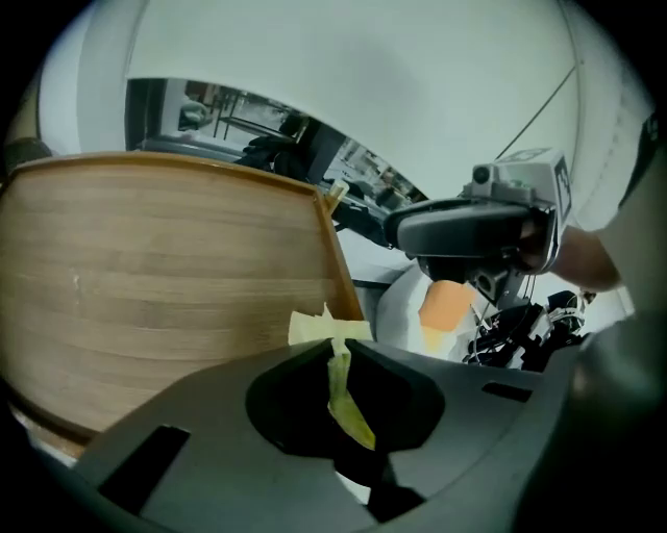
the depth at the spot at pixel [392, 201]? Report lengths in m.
1.354 m
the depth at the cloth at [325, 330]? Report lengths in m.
0.117 m
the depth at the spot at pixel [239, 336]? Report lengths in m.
0.099 m
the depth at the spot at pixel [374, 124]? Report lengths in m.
0.472 m
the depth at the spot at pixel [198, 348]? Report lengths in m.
0.080 m
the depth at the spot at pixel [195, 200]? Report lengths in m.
0.129 m
